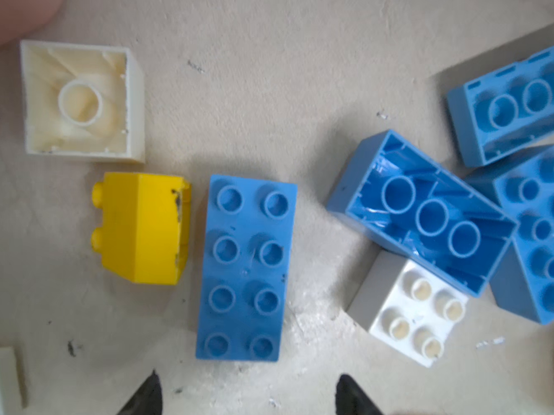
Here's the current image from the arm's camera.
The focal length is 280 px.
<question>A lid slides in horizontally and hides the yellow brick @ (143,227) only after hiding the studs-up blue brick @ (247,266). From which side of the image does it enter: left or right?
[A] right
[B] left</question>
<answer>A</answer>
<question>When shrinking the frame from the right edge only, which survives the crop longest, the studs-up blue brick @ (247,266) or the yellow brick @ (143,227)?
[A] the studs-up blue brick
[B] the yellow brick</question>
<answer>B</answer>
